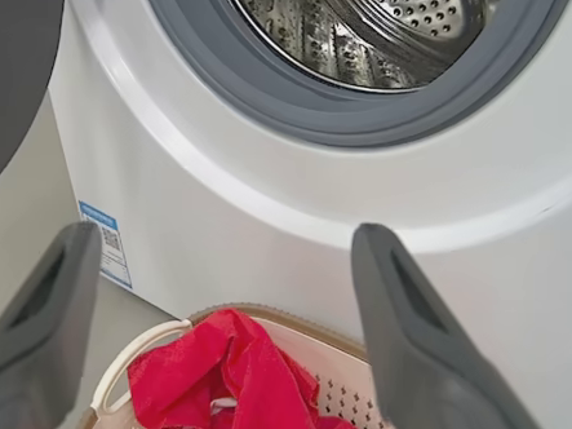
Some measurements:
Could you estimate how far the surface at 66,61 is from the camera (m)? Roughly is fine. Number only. 0.57
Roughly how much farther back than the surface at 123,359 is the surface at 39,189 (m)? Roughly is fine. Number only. 0.46
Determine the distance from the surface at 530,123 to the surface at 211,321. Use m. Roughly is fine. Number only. 0.29
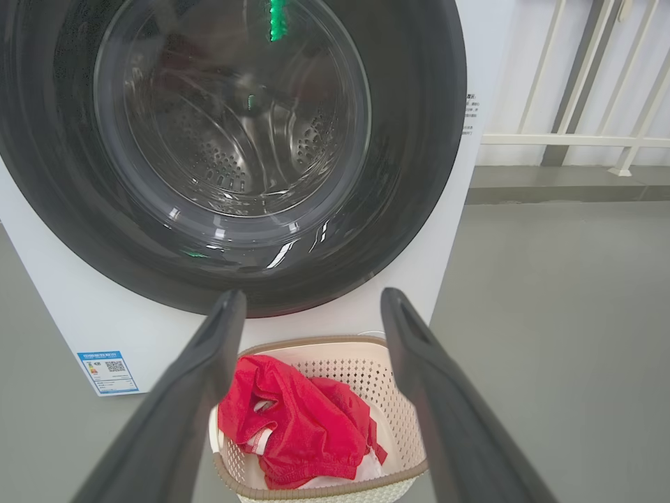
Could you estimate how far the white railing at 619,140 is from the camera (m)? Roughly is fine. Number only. 1.31
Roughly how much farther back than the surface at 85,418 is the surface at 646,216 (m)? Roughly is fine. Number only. 0.65
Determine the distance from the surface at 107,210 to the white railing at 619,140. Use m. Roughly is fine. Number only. 1.67
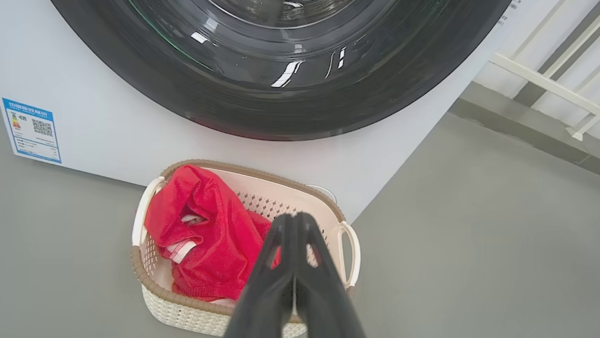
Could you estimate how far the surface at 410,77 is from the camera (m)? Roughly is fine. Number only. 0.37
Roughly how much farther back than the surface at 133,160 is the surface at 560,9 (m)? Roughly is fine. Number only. 0.68
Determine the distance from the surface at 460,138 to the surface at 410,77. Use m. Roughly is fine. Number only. 0.88
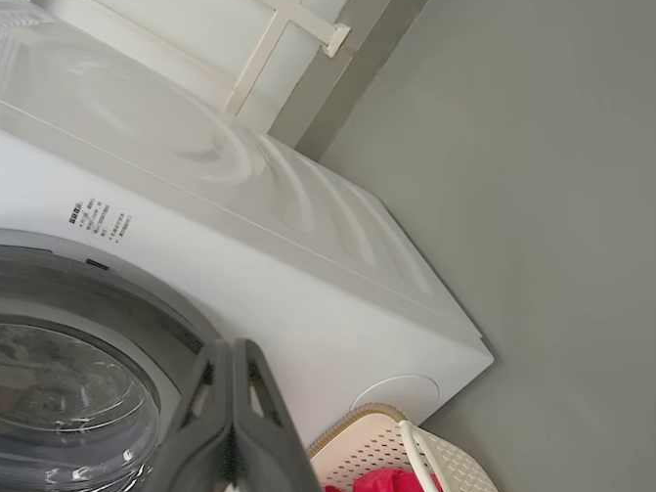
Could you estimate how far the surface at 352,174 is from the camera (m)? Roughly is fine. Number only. 1.04
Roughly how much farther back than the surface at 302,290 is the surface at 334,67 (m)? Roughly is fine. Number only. 0.68
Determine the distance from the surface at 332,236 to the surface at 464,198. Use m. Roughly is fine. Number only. 0.28
